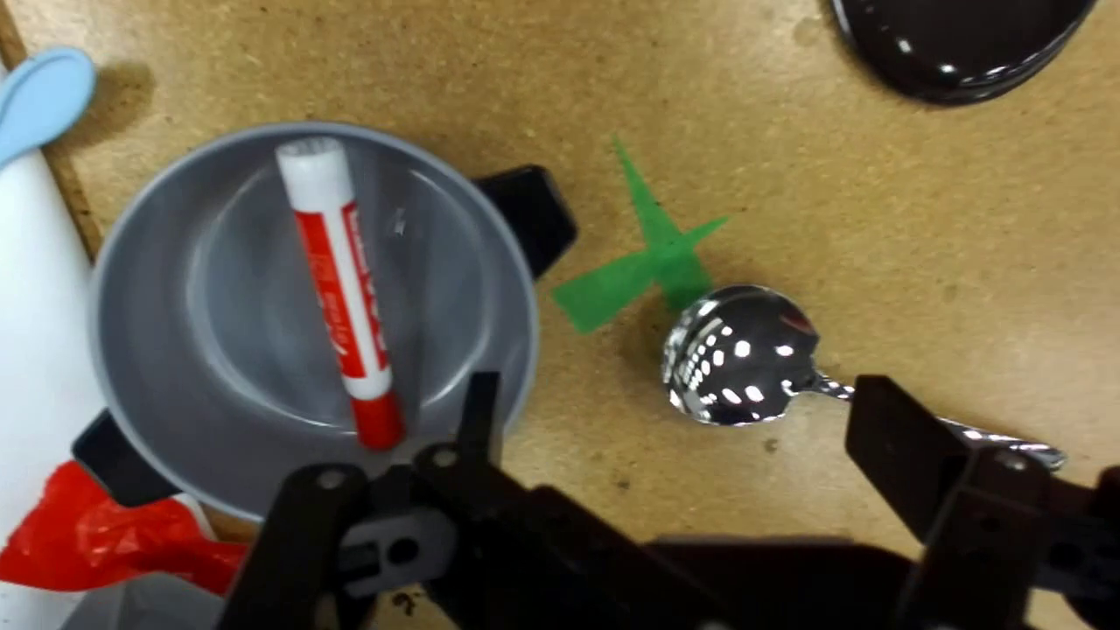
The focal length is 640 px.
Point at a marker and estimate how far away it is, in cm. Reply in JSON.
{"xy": [312, 156], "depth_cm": 17.4}
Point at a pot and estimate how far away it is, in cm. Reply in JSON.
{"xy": [227, 414], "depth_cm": 22.8}
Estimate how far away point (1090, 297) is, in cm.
30.8
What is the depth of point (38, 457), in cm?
22.9
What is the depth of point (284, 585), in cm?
8.4
